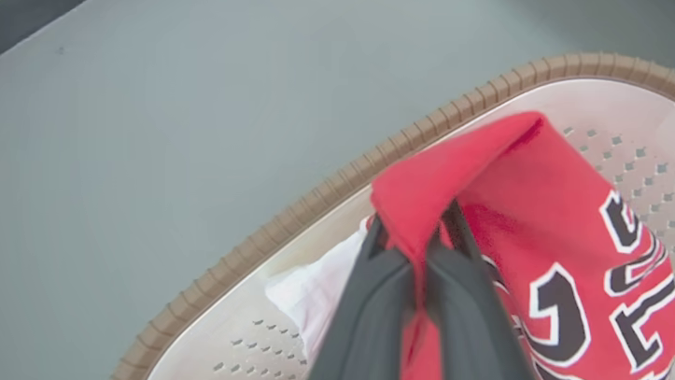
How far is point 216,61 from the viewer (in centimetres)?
49.2

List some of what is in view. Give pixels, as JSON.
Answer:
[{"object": "pinched red garment", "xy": [530, 194]}]

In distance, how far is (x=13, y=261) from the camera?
1.525 feet

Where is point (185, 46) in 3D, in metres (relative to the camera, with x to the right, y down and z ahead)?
(-0.159, -0.153, 0.508)

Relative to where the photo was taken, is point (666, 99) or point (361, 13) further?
point (361, 13)

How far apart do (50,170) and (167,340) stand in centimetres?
33.7

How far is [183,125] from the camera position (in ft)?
1.55

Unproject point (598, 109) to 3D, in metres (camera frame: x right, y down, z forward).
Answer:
(0.136, -0.042, 0.216)

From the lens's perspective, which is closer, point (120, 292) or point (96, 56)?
point (120, 292)

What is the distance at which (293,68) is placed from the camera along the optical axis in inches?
18.40

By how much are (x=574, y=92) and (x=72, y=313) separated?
434 millimetres

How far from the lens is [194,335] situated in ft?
0.79

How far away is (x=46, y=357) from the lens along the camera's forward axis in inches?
16.70

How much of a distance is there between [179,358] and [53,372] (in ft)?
0.80

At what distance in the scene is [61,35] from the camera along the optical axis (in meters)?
0.55

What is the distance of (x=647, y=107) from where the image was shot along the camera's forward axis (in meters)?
0.20

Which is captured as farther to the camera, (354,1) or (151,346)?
(354,1)

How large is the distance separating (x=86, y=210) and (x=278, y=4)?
0.28 meters
